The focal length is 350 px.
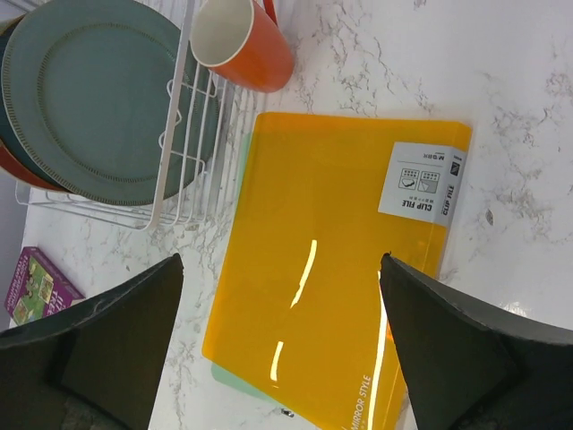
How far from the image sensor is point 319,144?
1.281 feet

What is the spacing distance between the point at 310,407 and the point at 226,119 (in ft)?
1.181

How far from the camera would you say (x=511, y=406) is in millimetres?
66

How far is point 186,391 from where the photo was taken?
464mm

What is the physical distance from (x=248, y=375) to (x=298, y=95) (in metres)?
0.333

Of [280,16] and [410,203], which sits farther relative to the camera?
[280,16]

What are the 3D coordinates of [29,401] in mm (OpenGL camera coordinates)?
(-46, -33, -62)

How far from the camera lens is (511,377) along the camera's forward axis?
0.209ft

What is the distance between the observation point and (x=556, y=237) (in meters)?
0.282

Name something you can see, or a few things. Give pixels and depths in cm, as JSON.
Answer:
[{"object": "orange clip file", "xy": [331, 269], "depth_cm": 36.2}]

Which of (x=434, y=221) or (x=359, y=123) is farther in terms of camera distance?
(x=359, y=123)

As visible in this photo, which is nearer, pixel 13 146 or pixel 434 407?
pixel 434 407

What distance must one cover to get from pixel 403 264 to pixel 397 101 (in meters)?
0.273

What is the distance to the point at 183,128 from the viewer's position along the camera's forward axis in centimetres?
42.0

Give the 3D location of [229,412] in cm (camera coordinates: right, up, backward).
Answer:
(-6.8, -24.1, -42.7)

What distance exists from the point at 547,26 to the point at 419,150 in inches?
5.69

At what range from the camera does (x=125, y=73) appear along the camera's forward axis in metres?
0.384

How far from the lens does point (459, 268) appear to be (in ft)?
1.034
